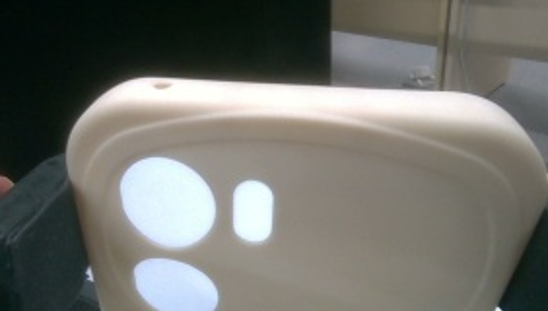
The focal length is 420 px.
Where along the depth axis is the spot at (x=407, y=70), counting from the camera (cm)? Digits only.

237.9

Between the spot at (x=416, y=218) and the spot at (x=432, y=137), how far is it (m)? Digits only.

0.015

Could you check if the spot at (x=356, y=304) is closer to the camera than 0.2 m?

yes

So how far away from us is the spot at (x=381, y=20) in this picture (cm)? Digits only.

182.3

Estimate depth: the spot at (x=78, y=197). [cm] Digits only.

7.9

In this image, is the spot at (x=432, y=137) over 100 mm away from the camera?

no

